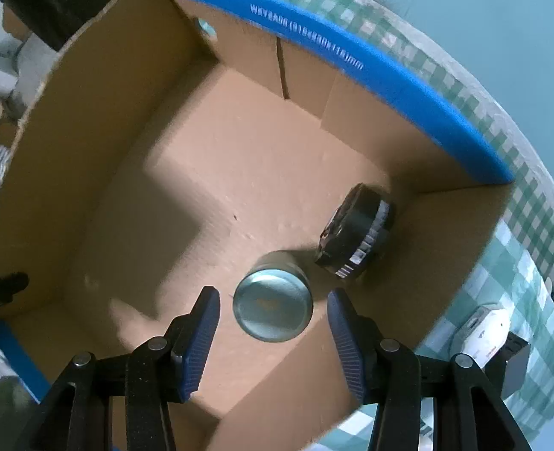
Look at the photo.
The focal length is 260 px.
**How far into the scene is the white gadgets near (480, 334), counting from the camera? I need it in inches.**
6.6 in

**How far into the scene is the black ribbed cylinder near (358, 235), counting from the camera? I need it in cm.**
13.4 cm

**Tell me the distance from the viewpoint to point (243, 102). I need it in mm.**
193 mm

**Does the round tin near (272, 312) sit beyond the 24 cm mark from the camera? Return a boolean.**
false

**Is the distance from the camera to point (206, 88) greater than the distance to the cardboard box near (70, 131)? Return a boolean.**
true

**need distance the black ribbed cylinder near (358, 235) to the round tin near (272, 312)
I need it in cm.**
6.1 cm

